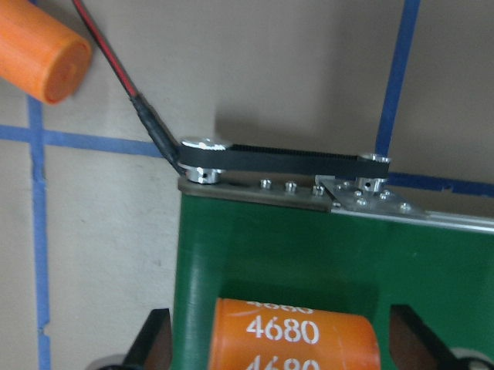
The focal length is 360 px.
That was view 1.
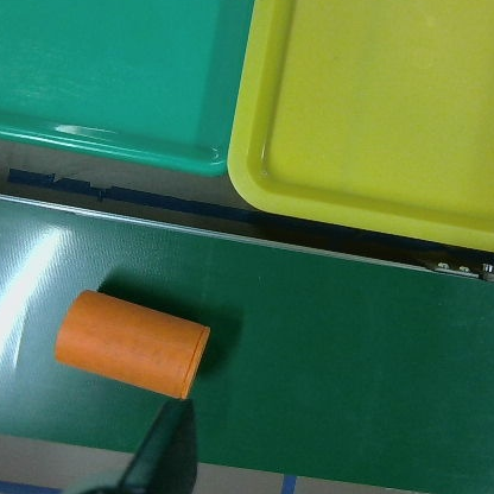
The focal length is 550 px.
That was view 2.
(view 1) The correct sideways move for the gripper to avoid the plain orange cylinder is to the right.
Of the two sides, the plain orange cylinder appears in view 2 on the left.
